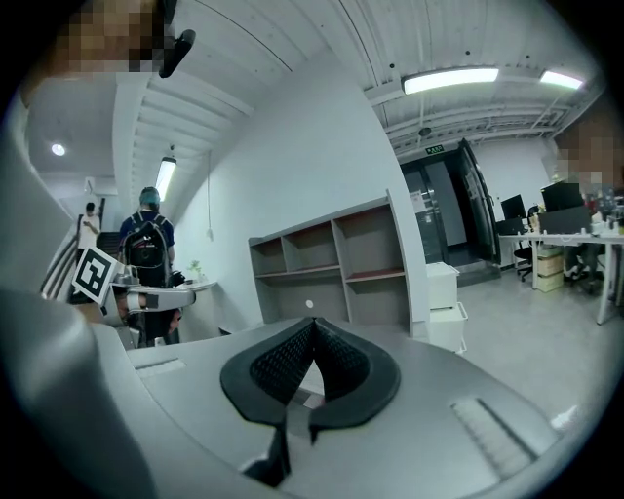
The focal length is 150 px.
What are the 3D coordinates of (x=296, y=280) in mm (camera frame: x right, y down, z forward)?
(-107, 206, 897)

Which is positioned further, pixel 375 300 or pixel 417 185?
pixel 417 185

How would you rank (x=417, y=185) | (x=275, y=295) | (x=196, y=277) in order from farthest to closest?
1. (x=417, y=185)
2. (x=196, y=277)
3. (x=275, y=295)

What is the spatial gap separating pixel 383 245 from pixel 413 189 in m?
2.914

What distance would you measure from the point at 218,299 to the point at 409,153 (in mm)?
3827

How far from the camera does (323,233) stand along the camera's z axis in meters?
0.794

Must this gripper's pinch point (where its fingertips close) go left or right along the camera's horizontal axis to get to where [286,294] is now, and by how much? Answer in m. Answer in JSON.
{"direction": "left", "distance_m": 0.181}

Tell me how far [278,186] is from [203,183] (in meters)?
1.592

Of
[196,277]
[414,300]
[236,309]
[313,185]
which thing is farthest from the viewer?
[196,277]

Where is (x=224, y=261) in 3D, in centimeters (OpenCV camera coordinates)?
(-91.5, 14.9, 136.4)

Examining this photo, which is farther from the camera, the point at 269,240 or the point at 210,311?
the point at 210,311

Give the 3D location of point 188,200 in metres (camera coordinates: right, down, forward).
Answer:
(-2.222, -0.833, 2.065)

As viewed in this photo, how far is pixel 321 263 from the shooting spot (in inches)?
31.68

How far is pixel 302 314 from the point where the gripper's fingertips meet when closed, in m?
0.870

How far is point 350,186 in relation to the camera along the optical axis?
0.704 metres

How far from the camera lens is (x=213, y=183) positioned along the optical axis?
1507 mm

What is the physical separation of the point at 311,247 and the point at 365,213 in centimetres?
34.6

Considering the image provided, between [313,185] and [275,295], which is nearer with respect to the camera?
[313,185]

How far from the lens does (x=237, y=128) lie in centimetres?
126.5

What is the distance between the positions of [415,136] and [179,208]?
15.765 ft

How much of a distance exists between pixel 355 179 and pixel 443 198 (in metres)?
3.026

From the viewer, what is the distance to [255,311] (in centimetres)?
114.7

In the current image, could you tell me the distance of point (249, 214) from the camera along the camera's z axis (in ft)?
3.673

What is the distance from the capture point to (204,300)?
1083mm

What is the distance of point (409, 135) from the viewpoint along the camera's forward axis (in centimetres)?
187.7

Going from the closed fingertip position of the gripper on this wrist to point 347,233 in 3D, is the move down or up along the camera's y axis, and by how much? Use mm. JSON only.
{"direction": "up", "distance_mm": 122}

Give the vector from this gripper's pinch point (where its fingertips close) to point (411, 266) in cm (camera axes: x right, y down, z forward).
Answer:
(44.3, 3.3, 47.3)
